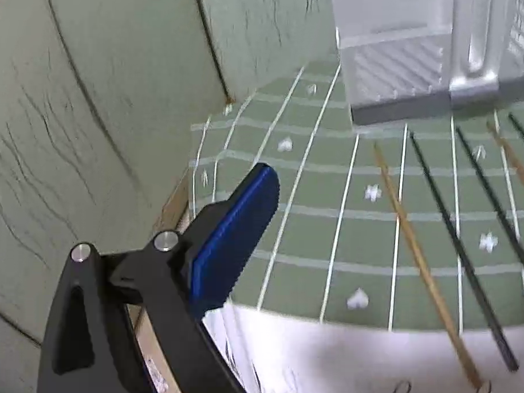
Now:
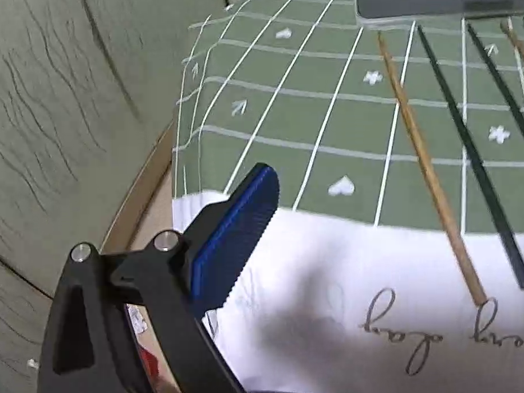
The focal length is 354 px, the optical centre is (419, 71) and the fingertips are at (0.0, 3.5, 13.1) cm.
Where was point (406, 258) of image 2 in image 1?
[417, 354]
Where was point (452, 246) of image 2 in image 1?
[452, 341]
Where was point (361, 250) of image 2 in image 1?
[380, 350]
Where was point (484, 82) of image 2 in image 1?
[473, 189]
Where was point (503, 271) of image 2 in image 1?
[494, 358]
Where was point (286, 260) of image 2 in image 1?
[321, 360]
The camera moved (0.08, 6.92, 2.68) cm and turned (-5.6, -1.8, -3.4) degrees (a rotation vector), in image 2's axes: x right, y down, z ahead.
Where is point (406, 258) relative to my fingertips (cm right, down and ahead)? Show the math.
In image 1: (417, 354)
Lens distortion: too large to triangulate
Depth by eye ≈ 16.5 cm
Right of the camera ≈ -0.6 cm
Down from the camera ≈ 9.7 cm
Offset = (right, down, depth) − fingertips = (-0.6, 9.7, 16.5) − (0.0, 3.5, 13.1) = (-0.6, 6.2, 3.4) cm
Between the fingers? no
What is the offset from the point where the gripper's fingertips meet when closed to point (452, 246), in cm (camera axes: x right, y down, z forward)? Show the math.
In image 1: (452, 341)
Lens distortion: too large to triangulate
Depth by eye ≈ 17.2 cm
Right of the camera ≈ 1.8 cm
Down from the camera ≈ 9.3 cm
Offset = (right, down, depth) − fingertips = (1.8, 9.3, 17.2) − (0.0, 3.5, 13.1) = (1.8, 5.8, 4.1) cm
Between the fingers? no
